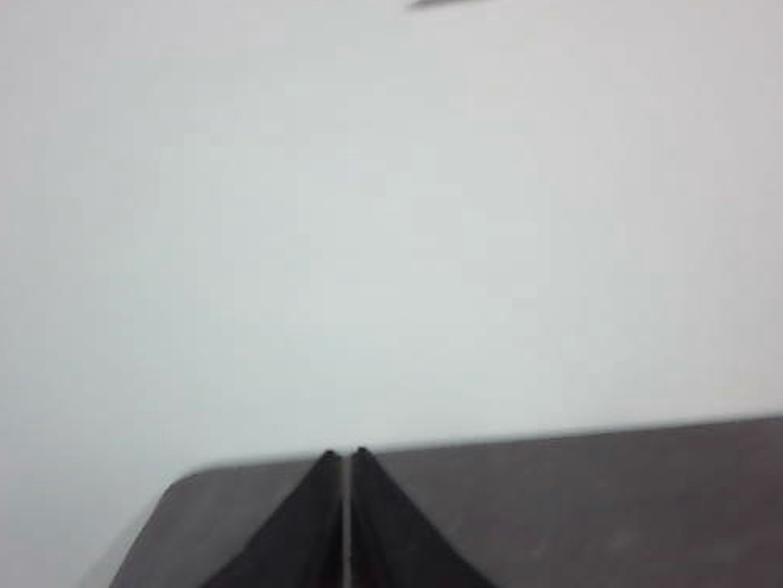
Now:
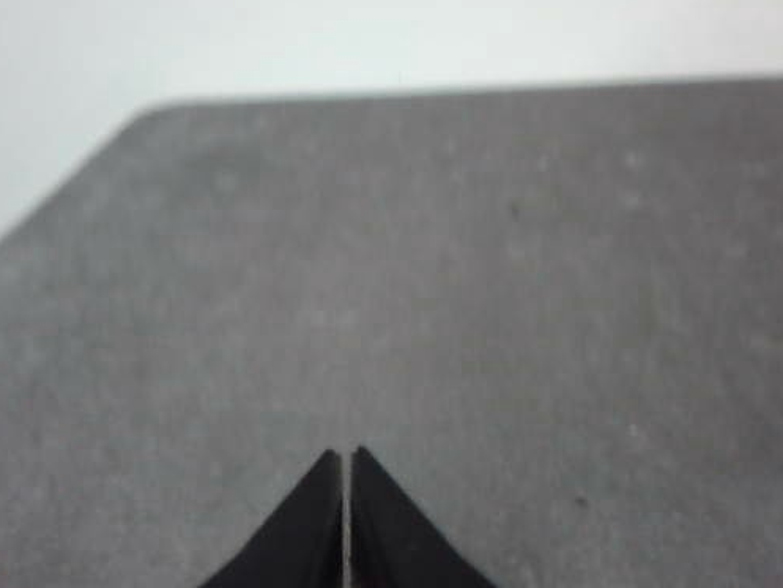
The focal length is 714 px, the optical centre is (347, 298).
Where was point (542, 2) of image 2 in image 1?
[512, 379]
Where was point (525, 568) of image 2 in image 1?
out of view
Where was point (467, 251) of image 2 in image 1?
out of view
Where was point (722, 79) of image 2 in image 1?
[680, 432]
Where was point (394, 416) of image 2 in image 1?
out of view
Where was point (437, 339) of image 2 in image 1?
out of view
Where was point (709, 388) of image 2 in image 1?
out of view
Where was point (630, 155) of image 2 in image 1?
[609, 541]
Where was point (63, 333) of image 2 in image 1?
out of view
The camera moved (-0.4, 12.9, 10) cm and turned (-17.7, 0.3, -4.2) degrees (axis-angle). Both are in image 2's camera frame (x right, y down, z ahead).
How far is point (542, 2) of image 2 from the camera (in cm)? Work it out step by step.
Match in image 1: (512, 379)
Lens distortion: small
With the camera's turn undone = (512, 379) rotated by (17.7, -0.3, 4.2) degrees = (511, 169)
Shift in y = 169 − 2 = 167 px
Pixels from centre = 169 − 298 = -129 px
Depth = (focal length × move down − pixels from centre × move ahead) / shift = (714 × 12.9 − (-129) × 10) / 167 = (9210.6 − (-1290)) / 167 = 10500.6 / 167 = 62.9 cm
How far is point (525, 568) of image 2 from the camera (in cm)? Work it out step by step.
Match in image 1: out of view, so can't triangulate
Depth by eye ≈ 23.8 cm
